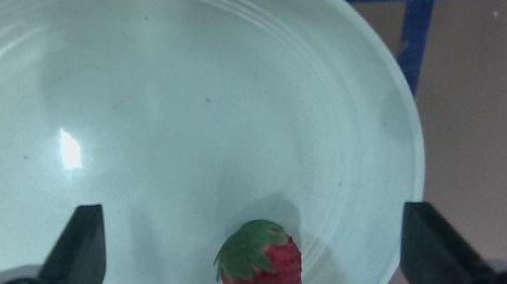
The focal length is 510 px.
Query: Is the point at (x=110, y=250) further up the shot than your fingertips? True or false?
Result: false
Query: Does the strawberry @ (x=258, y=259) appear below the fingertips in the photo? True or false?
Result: true
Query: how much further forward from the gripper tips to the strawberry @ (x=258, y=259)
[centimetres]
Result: roughly 2.4 cm
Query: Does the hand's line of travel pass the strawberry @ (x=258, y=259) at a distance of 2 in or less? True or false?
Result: true
